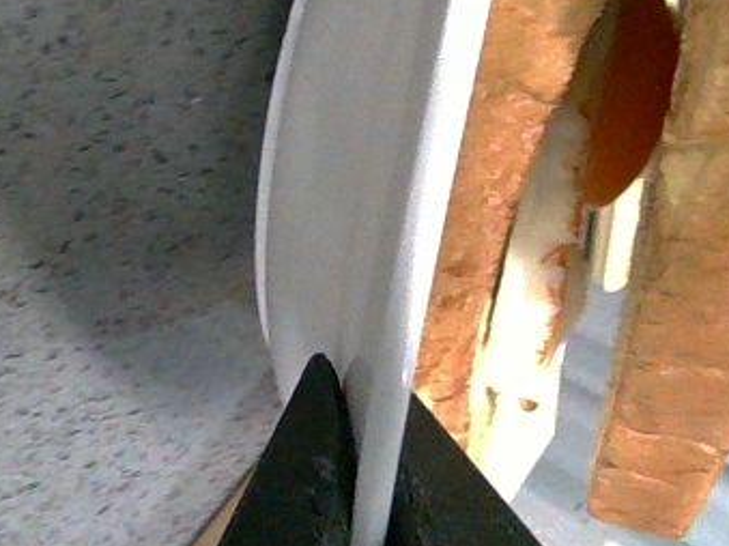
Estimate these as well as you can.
If you measured from the camera, would pixel <155, 542> or pixel <59, 368> be closer?
Pixel <59, 368>.
Less than 20 cm from the camera: is that where pixel <332, 439> is? Answer yes or no.
Yes.
Give the depth of pixel <24, 411> relative to the camera.
14.3 cm.
Which one is deeper in the image, pixel <224, 104> or pixel <710, 314>?
Pixel <224, 104>.
the depth at pixel <465, 243>?
11.8 cm.
Next, the distance between pixel <710, 314> and pixel <59, 368>.
10.2 cm.
